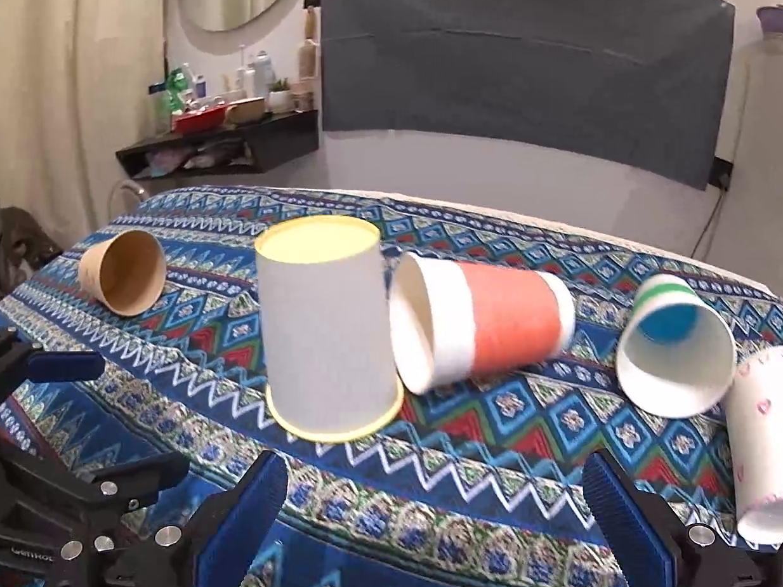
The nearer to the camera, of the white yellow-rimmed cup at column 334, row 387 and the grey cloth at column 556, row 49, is the white yellow-rimmed cup.
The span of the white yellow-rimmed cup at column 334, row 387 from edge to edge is 59 mm.
